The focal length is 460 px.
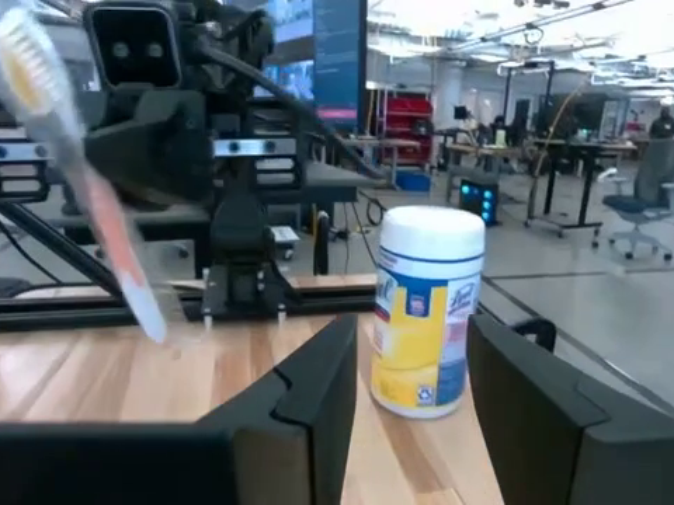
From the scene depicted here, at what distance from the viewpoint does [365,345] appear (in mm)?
639

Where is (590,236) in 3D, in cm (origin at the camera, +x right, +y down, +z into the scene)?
(270.5, -17.2, 467.6)

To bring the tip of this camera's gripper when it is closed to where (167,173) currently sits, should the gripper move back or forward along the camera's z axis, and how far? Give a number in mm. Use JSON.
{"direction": "forward", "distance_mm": 138}

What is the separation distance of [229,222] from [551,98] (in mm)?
5196

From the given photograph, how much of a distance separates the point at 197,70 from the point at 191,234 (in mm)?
841

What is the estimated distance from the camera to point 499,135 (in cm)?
540.6

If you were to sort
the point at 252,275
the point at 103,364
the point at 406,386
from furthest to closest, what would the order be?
the point at 252,275 > the point at 103,364 > the point at 406,386

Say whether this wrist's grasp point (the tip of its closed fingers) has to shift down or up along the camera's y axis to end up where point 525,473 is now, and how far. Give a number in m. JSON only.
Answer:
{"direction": "down", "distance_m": 0.017}

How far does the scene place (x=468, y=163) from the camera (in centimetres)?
577.3

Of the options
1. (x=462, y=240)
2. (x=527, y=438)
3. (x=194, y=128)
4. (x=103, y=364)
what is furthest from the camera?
(x=103, y=364)

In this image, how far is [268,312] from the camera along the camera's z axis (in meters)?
0.71

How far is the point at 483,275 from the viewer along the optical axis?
3485 mm

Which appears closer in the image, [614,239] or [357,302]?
[357,302]

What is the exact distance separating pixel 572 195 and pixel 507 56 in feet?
6.07

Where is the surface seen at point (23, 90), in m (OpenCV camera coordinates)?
(-0.103, -0.053, 0.157)

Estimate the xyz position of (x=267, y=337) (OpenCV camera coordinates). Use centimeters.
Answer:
(-9.7, 12.0, 65.7)

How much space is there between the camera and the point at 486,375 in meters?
0.09

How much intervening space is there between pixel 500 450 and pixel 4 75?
0.18 meters

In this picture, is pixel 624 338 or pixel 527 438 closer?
pixel 527 438

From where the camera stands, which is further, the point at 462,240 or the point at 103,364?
the point at 103,364

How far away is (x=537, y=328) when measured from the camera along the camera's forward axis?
63.9 centimetres

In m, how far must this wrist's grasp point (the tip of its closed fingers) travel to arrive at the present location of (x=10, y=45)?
0.15

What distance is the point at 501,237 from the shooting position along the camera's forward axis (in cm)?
453.6

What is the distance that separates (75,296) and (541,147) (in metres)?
5.16

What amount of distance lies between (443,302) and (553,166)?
5.21 metres

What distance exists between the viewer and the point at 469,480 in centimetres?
40.0

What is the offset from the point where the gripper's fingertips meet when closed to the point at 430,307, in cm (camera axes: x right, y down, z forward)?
(7.3, 3.5, 33.4)
